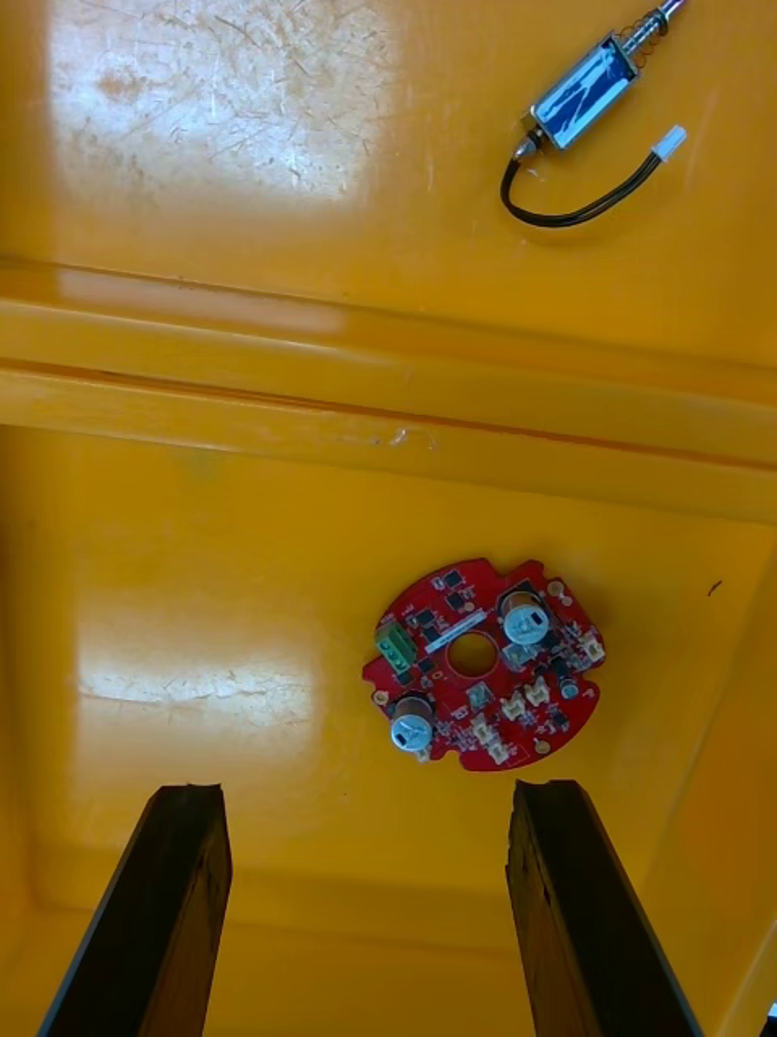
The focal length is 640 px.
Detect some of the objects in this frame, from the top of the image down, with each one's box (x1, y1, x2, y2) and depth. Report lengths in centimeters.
yellow plastic bin: [0, 0, 777, 1037], 15.9 cm
silver solenoid with wire: [500, 0, 688, 228], 18.2 cm
red circuit board: [363, 559, 604, 771], 25.2 cm

